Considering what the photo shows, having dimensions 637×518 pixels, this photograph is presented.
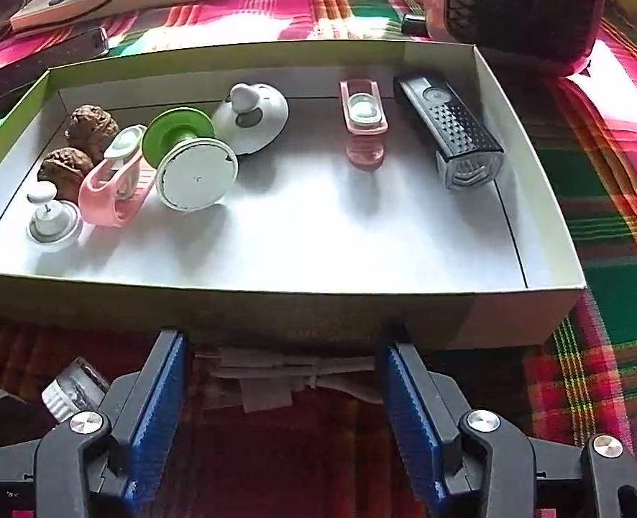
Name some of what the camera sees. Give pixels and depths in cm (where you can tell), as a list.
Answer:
- black grater (452, 128): 17.4 cm
- bundled white cable (283, 374)
- small white ribbed-cap jar (75, 388): 11.4 cm
- shallow green-rimmed box (254, 308): 11.7 cm
- green-and-white spool (191, 165): 16.0 cm

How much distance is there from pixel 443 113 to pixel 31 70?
11.69 inches

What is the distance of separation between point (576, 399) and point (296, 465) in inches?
3.70

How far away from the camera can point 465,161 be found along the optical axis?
16.6cm

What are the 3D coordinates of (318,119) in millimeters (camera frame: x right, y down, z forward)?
(0, -69, 213)

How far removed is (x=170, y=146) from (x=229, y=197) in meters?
0.034

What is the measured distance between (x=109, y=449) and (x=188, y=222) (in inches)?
4.59

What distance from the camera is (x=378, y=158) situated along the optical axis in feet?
0.633

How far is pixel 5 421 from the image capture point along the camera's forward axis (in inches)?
3.90

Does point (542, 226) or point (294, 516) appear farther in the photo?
point (542, 226)

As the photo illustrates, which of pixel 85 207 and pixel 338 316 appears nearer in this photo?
pixel 338 316

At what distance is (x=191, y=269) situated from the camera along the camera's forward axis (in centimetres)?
16.1

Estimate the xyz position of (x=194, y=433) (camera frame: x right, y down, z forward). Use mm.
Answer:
(-37, 54, 125)

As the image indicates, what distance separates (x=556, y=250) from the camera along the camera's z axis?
0.130m

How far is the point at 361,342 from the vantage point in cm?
13.1

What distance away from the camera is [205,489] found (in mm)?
115

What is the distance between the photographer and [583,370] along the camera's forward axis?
5.19 inches

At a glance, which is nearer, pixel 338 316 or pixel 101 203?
pixel 338 316
